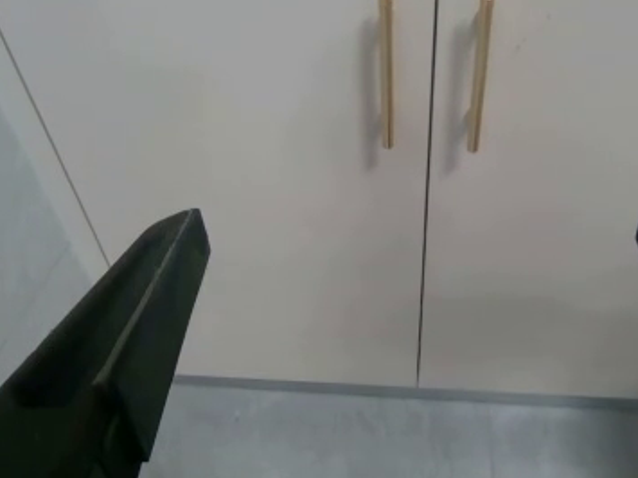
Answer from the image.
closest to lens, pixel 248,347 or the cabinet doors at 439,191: cabinet doors at 439,191
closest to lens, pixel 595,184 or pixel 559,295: pixel 595,184
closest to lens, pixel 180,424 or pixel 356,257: pixel 356,257
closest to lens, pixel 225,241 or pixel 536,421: pixel 225,241
